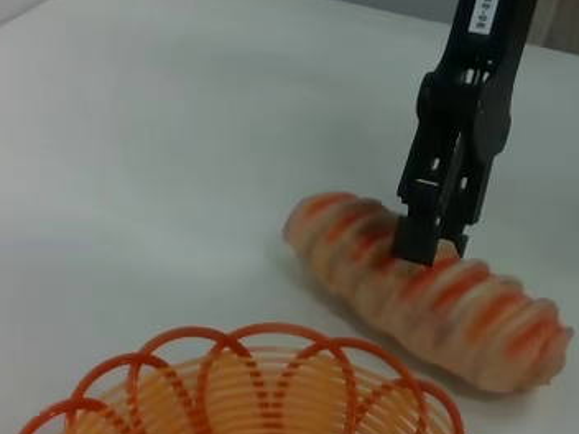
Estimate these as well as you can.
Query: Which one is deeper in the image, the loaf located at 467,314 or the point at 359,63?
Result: point at 359,63
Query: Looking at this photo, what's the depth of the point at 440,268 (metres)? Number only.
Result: 0.435
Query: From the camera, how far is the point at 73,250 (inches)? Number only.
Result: 19.4
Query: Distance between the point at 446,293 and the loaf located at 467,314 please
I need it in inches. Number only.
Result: 0.5
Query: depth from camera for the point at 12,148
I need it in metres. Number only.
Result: 0.571
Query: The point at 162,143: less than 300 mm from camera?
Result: No.
